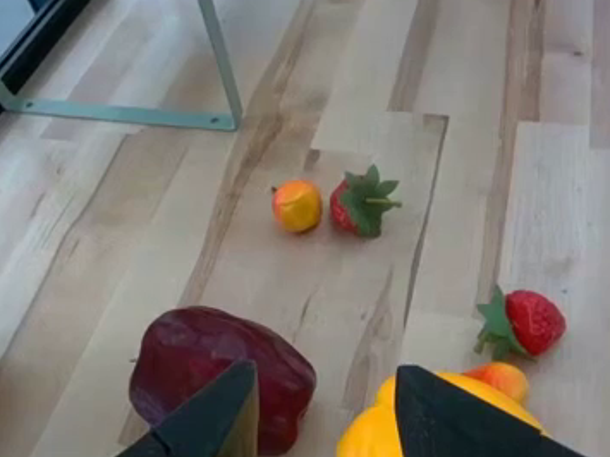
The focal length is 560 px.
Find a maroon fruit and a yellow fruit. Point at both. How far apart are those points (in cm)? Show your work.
Maroon fruit: at (196, 337), depth ≈ 24.5 cm
Yellow fruit: at (296, 203), depth ≈ 32.6 cm
Difference across the image ≈ 8.5 cm
Depth difference = 32.6 - 24.5 = 8.1 cm
Straight-line distance = √(difference across the image² + depth difference²) = √(8.5² + 8.1²) = 11.7 cm
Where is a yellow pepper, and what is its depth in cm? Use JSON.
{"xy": [368, 449], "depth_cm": 20.9}
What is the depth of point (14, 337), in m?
0.336
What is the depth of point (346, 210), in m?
0.316
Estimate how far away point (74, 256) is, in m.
0.363
